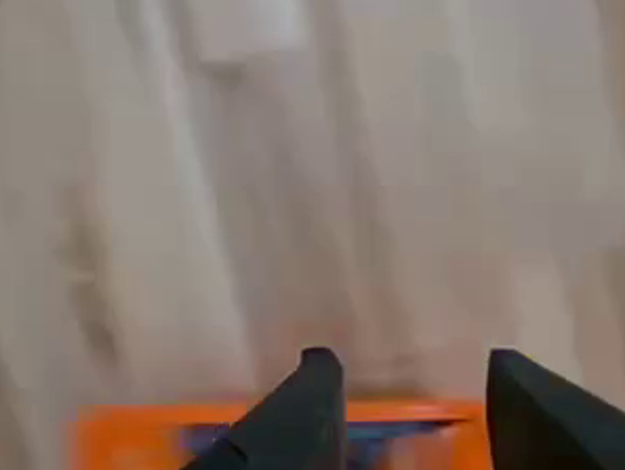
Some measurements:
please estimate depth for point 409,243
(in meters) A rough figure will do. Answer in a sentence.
As far as I can tell, point 409,243 is 0.22 meters from the camera.
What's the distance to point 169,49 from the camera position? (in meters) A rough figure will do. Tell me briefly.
Measured from the camera, point 169,49 is 0.23 meters away.
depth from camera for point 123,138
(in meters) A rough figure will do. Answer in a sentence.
As far as I can tell, point 123,138 is 0.23 meters from the camera.
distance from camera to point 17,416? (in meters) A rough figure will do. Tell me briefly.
The z-distance from the camera to point 17,416 is 0.25 meters.
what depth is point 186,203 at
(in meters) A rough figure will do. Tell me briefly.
The scene depth at point 186,203 is 0.23 meters.
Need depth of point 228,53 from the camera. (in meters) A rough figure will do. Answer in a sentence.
From the viewpoint of this photo, point 228,53 is 0.23 meters away.
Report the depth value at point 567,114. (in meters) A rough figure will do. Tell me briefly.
The camera sees point 567,114 at a depth of 0.21 meters.
